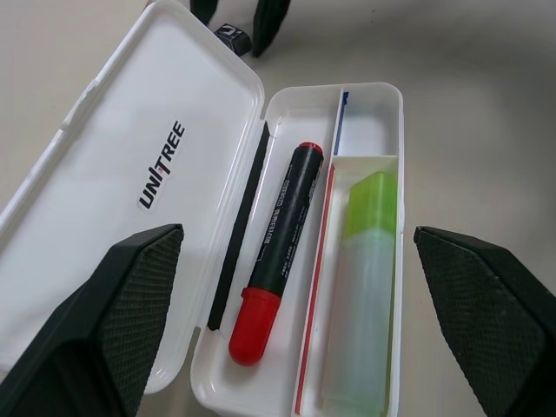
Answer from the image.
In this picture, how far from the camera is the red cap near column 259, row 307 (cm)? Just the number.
14.1
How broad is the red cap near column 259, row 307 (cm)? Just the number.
1.4
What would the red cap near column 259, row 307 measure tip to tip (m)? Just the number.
0.031
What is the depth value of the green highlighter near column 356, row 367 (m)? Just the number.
0.122
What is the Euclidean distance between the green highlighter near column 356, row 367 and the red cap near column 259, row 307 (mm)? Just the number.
44
